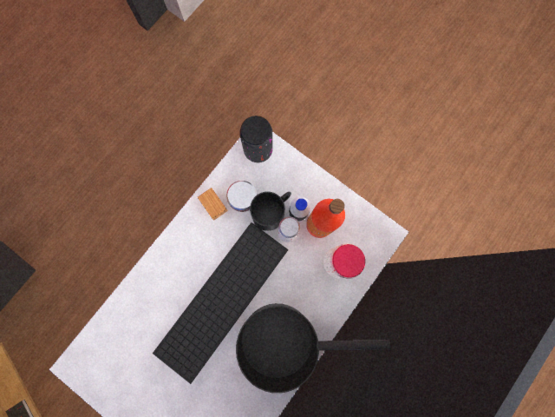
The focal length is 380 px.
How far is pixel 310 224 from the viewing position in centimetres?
98.1

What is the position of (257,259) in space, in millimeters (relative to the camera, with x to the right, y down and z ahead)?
(-54, 139, 1036)

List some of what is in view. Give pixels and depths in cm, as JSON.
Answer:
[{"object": "block", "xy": [212, 203], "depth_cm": 104.6}, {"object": "pot", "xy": [285, 348], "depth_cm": 100.9}, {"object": "can", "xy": [240, 195], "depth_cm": 104.8}, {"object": "mug", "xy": [268, 209], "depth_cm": 107.3}]

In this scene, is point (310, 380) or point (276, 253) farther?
point (310, 380)

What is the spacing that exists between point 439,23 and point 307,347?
6.527 ft

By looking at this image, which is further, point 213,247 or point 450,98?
point 450,98

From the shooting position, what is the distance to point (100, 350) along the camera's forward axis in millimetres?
1007

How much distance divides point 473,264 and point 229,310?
624 millimetres

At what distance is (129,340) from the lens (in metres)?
1.01

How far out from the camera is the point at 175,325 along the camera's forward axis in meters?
1.01

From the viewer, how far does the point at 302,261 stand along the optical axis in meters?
1.05

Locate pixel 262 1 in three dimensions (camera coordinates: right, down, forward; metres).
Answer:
(-0.086, -1.174, 2.141)

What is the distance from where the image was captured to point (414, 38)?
6.930 feet

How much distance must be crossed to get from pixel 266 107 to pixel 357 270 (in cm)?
135.0

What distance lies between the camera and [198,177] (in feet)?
6.43

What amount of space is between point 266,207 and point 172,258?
0.984 ft

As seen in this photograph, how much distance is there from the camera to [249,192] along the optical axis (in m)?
1.05

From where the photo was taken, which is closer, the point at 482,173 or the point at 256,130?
the point at 256,130
